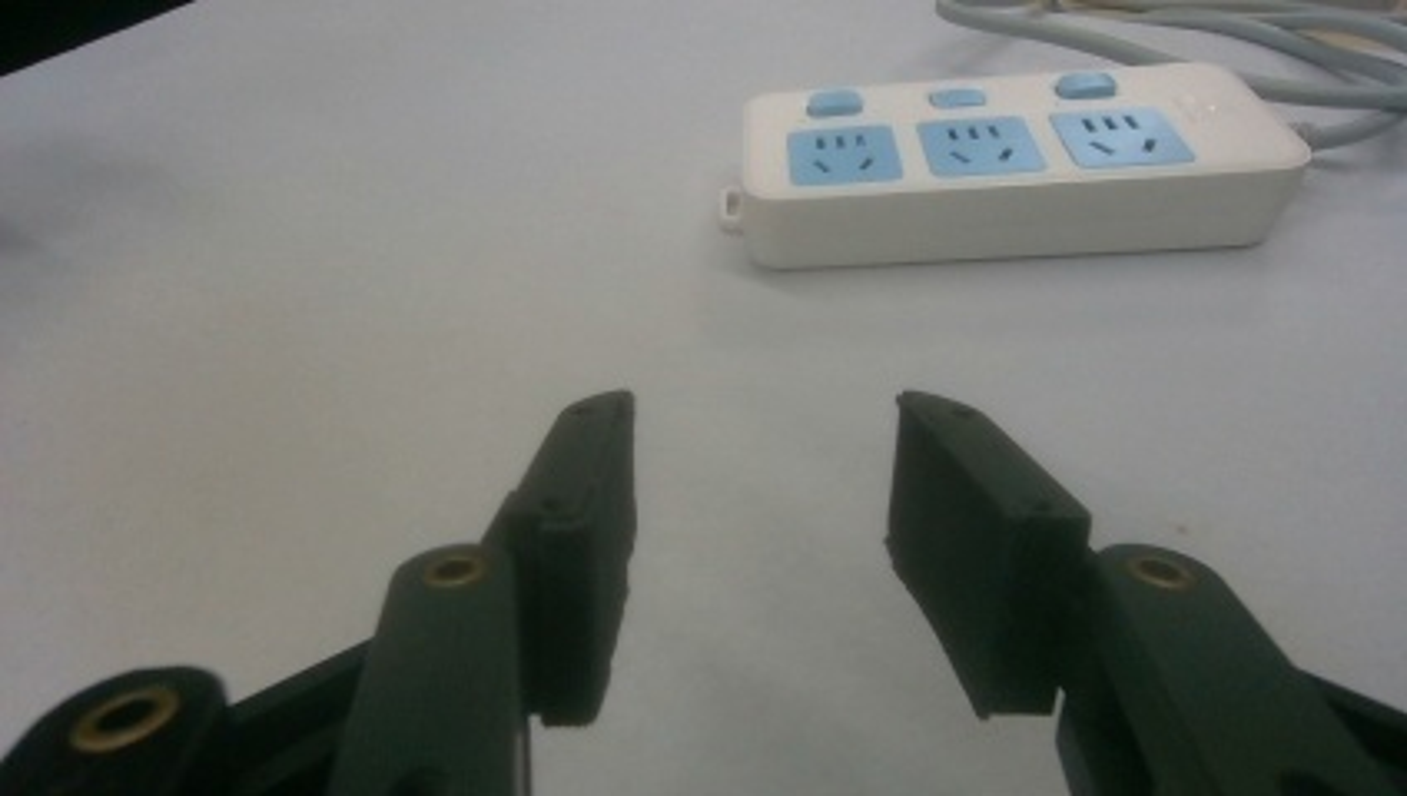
Could you tell me how long the power strip at pixel [1013, 167] is in the real world, in centimeters? Just the number. Answer: 16.3
Depth of the power strip at pixel [1013, 167] from the viewer, in centimeters? Just the number. Answer: 21.5
